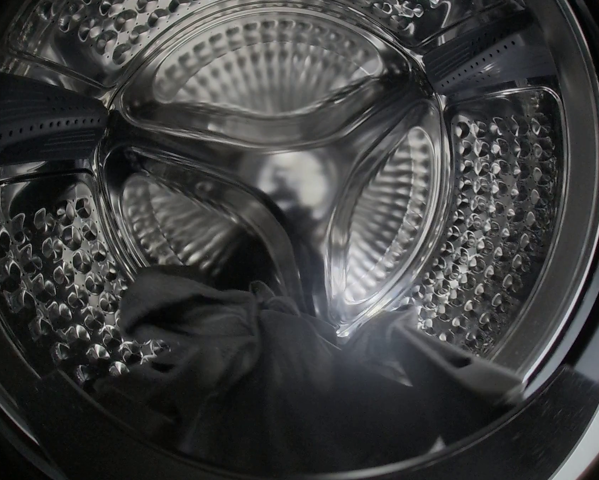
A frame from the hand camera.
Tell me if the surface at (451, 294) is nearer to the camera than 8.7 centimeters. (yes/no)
no

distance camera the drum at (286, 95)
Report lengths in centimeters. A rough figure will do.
16 centimeters

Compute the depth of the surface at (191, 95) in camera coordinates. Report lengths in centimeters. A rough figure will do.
14 centimeters

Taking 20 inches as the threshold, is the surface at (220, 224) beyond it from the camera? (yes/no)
no

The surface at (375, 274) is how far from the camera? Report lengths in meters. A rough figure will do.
0.26 meters

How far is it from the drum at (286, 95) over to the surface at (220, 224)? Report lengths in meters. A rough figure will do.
0.16 meters

